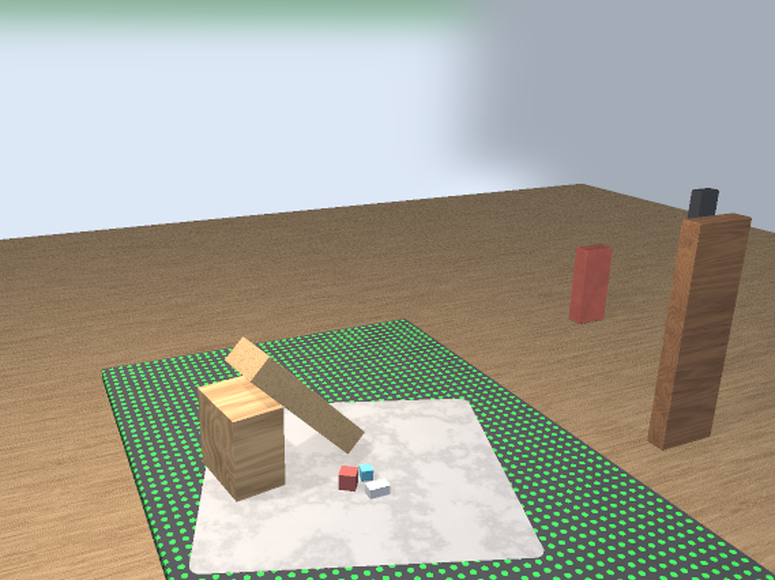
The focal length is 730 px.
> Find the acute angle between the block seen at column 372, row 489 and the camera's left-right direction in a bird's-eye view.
27 deg
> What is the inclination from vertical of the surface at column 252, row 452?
0 deg
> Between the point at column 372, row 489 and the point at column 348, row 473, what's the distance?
4.6 centimetres
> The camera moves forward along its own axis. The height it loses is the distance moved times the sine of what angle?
19 deg
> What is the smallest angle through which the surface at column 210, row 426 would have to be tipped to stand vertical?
0 deg
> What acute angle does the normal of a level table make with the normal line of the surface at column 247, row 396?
0 deg
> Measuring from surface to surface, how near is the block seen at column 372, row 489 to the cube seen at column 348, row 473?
1.4 centimetres
